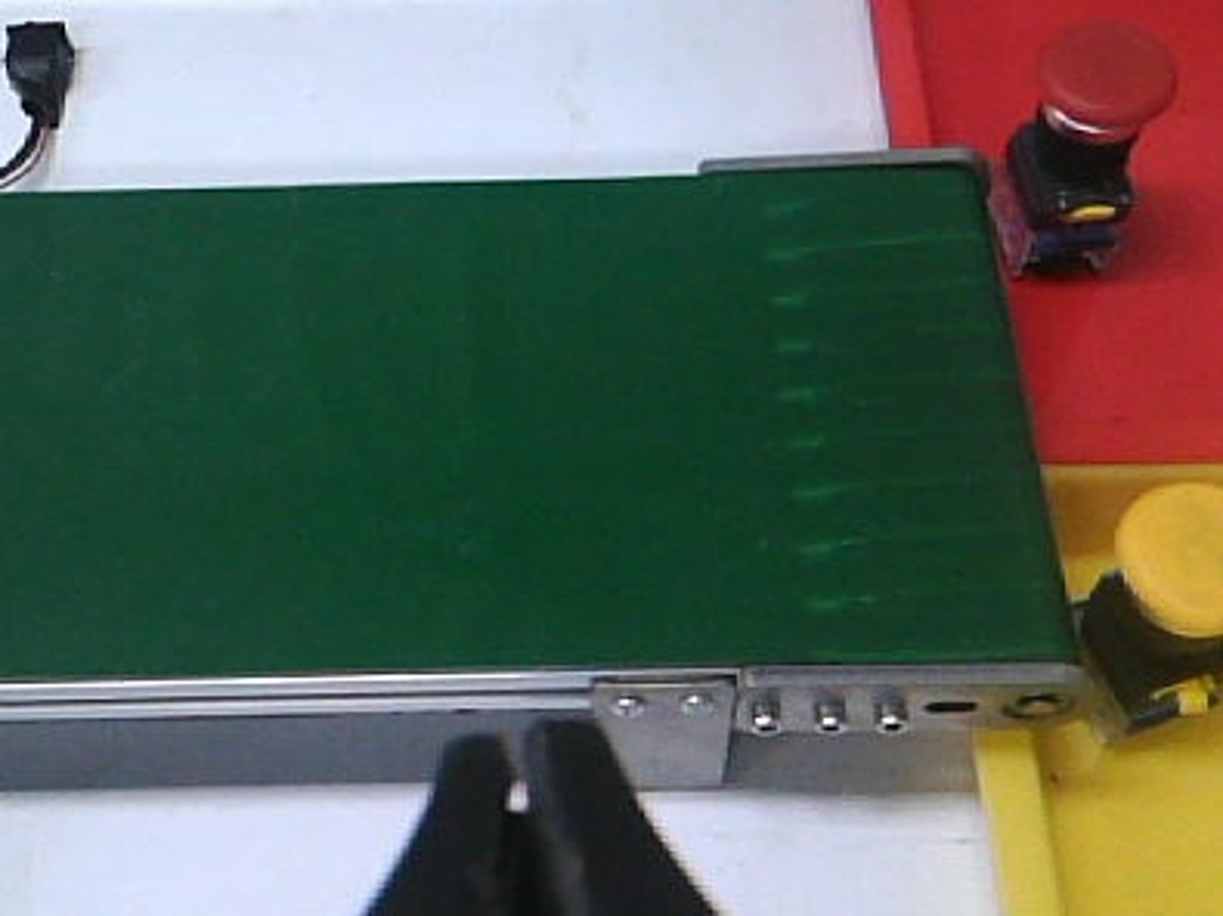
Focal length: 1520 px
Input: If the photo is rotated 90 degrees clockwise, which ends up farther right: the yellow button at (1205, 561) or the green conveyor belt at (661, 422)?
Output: the green conveyor belt
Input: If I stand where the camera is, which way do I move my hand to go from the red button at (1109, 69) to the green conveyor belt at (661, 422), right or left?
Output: left
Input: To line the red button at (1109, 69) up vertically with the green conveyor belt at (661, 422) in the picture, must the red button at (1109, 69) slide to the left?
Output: yes
